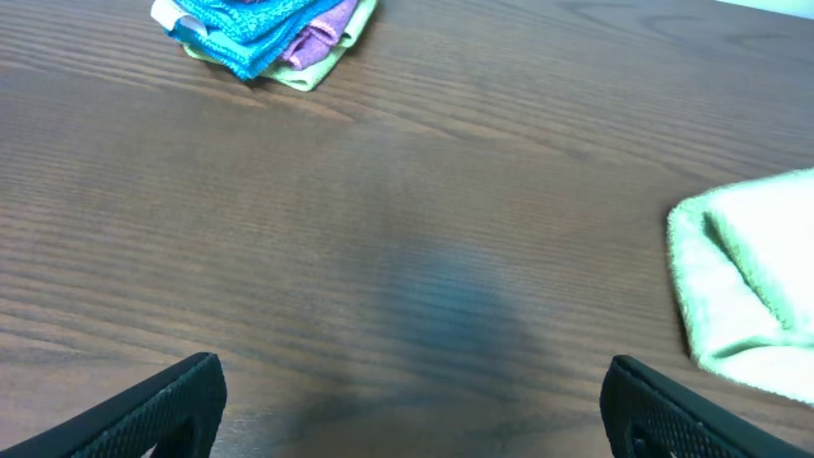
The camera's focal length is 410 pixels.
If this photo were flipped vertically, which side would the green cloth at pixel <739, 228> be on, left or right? right
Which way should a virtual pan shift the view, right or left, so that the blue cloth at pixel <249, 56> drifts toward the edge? right
